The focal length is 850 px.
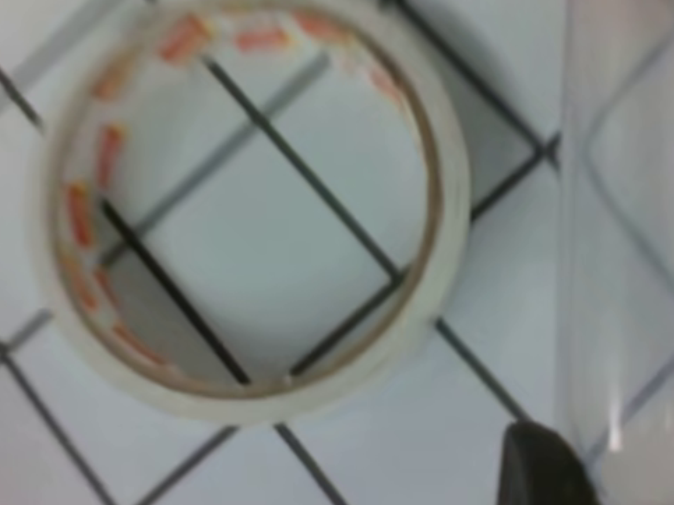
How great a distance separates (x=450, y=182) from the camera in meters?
0.17

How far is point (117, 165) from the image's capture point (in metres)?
0.20

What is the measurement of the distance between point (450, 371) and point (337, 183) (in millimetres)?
47

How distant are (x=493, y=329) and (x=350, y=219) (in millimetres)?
38

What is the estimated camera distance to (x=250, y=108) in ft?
0.63

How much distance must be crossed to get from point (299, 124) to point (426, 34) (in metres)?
0.03

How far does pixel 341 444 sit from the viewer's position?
0.584 ft

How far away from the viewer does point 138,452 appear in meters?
0.18

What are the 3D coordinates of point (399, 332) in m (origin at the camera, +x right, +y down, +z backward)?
(0.012, 0.015, -0.161)

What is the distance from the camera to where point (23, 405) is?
0.627ft

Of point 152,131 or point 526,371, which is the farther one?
point 152,131

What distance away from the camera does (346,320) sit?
182 mm

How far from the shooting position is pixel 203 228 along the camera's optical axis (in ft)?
0.62

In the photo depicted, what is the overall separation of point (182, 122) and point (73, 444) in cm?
7.7

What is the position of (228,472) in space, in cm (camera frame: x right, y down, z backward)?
(-2.3, 4.7, -18.1)

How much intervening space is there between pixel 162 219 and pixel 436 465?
81 millimetres

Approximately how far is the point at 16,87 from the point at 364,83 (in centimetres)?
8.5

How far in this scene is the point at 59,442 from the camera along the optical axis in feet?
0.62

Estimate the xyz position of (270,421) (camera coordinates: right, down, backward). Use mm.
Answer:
(-14, 36, -181)
